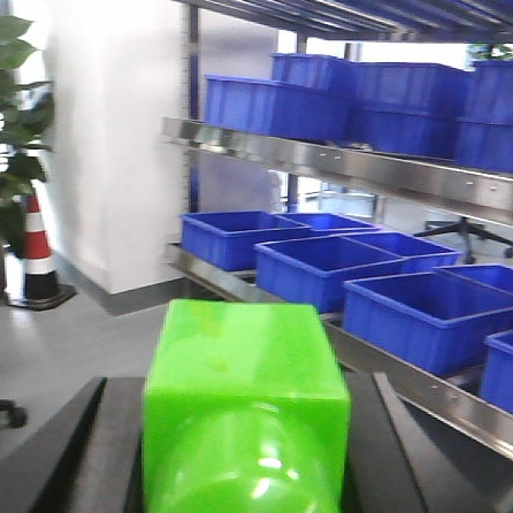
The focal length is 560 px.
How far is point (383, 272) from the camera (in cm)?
194.5
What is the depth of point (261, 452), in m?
0.08
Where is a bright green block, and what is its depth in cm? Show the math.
Pixel: (244, 368)
Edges: (143, 425), (347, 427)
Apparent span = √((347 - 143)² + (427 - 425)²) = 204 px
Actual span ≈ 3.1 cm
Distance = focal length · actual span / apparent span = 560 · 3.1 / 204 = 8.5 cm
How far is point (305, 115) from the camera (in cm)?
190.5
